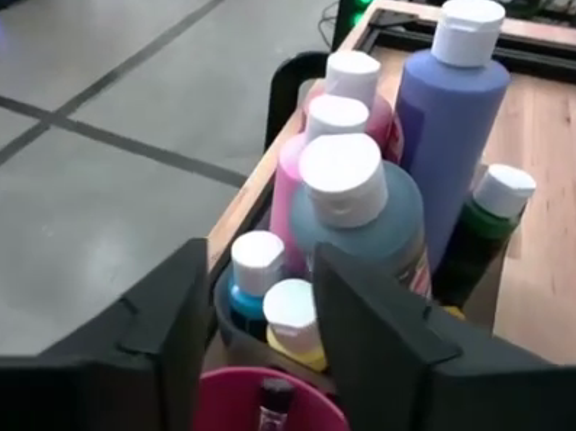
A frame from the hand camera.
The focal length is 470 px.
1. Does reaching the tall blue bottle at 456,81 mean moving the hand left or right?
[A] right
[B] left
[A] right
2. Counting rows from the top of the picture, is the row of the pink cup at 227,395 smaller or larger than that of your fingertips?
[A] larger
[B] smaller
[A] larger
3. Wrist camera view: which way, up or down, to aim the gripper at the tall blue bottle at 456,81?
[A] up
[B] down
[A] up
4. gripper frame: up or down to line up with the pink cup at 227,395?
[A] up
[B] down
[B] down
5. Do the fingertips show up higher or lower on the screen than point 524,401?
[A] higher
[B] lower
[A] higher
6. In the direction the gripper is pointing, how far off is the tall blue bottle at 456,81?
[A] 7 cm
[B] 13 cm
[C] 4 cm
[B] 13 cm
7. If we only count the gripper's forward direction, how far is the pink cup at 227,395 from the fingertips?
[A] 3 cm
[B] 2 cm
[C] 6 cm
[A] 3 cm
